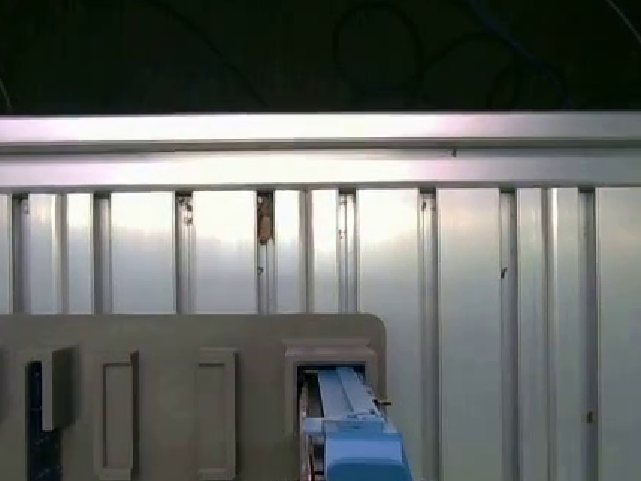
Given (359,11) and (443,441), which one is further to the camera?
(359,11)

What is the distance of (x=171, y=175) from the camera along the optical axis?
0.292 m

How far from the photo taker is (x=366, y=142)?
0.966 ft

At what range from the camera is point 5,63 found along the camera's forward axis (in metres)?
1.132

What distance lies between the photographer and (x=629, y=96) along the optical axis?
1.155m

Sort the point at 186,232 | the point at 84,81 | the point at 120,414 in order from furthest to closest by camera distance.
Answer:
the point at 84,81 → the point at 186,232 → the point at 120,414

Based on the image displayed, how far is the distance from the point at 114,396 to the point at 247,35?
98.5cm

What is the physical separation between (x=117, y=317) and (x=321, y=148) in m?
0.128

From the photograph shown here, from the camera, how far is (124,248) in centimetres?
28.8

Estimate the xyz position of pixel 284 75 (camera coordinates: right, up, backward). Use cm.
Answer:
(-6.8, 30.8, -113.6)

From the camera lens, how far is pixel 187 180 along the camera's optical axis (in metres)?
0.292

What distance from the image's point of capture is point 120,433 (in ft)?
0.874

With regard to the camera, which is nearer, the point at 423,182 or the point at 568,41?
the point at 423,182

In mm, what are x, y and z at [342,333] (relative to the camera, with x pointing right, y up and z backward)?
(11, -44, -279)

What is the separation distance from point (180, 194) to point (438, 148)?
129 mm

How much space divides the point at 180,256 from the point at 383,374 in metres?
0.114

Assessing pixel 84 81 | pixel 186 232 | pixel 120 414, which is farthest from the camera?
pixel 84 81

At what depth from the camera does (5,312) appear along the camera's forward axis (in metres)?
0.284

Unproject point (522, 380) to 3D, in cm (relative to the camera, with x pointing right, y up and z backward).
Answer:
(10.0, -6.9, -29.0)

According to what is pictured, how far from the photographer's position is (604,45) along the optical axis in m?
1.159

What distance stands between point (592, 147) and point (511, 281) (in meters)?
0.077

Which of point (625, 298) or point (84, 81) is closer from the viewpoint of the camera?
point (625, 298)
